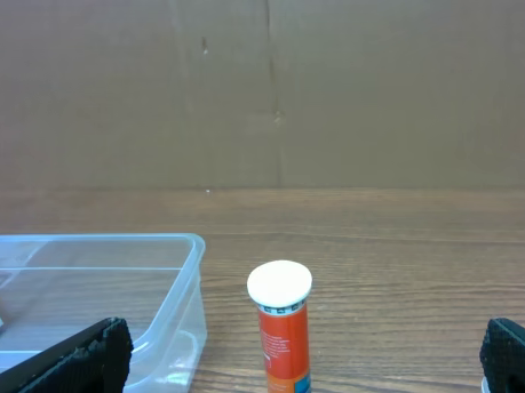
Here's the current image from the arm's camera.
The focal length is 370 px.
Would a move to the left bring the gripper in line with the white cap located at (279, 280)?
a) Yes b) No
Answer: a
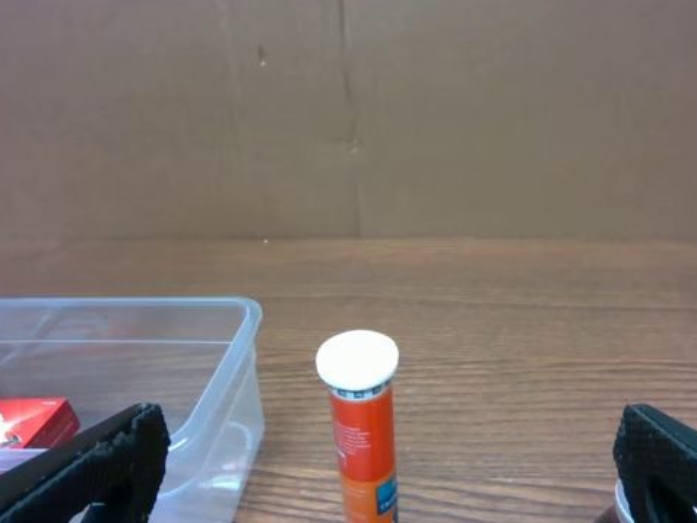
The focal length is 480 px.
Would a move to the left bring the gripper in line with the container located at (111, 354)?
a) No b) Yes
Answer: b
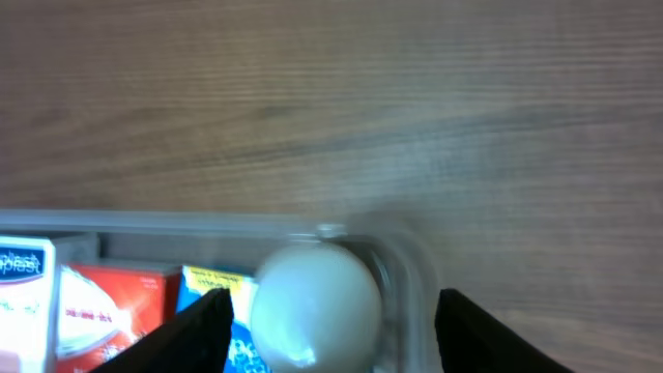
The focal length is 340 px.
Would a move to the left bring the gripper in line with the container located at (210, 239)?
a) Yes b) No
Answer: a
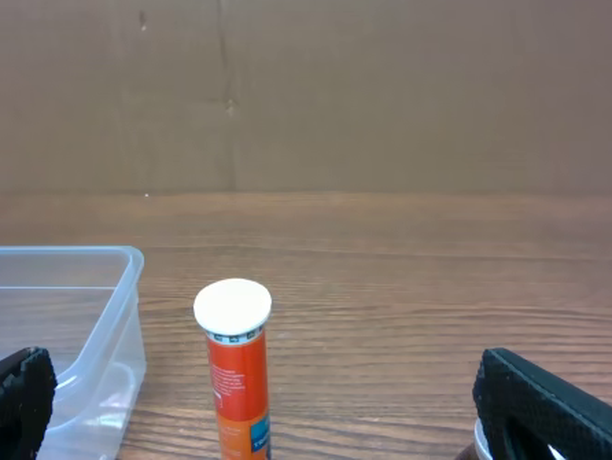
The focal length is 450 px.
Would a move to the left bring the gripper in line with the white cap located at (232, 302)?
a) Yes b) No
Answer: a
